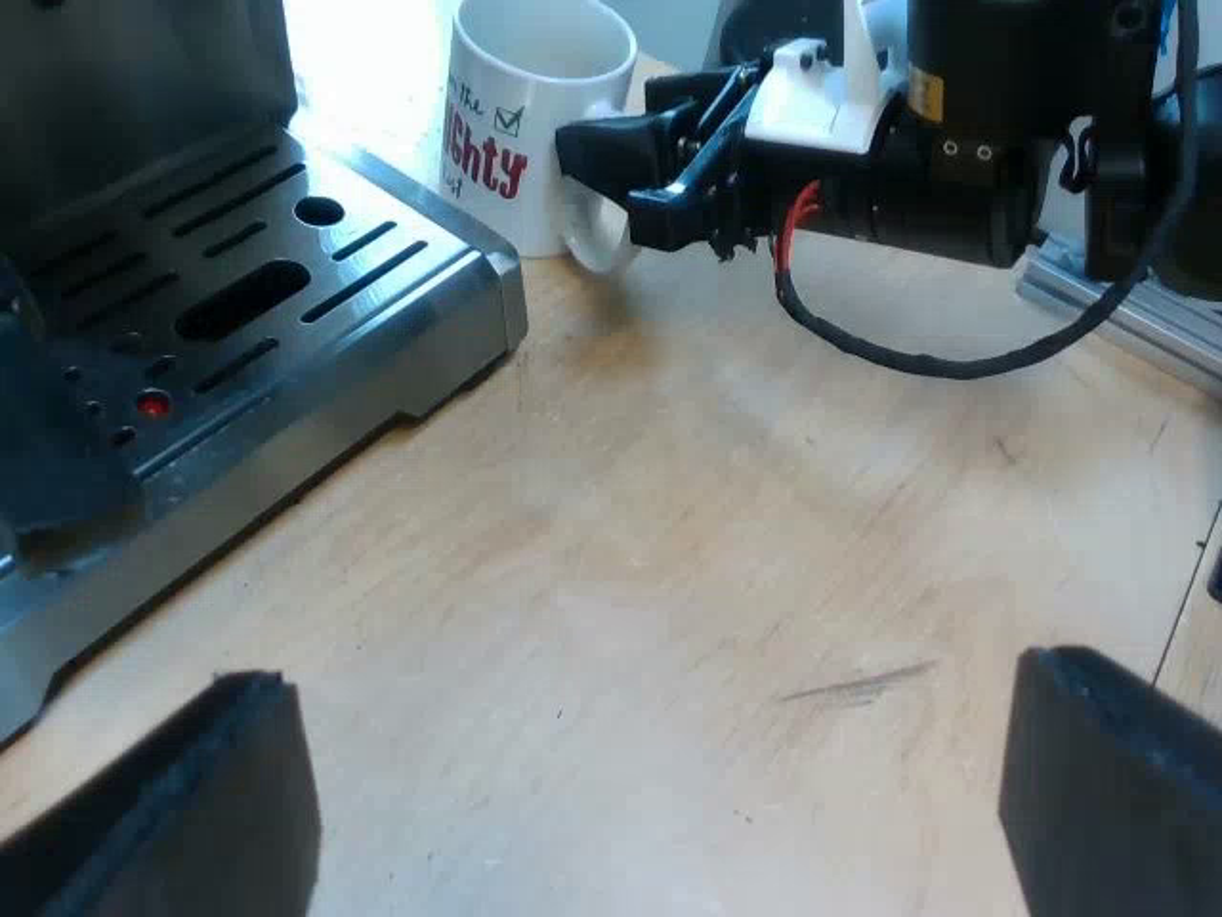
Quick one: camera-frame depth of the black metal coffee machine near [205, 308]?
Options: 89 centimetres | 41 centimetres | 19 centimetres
41 centimetres
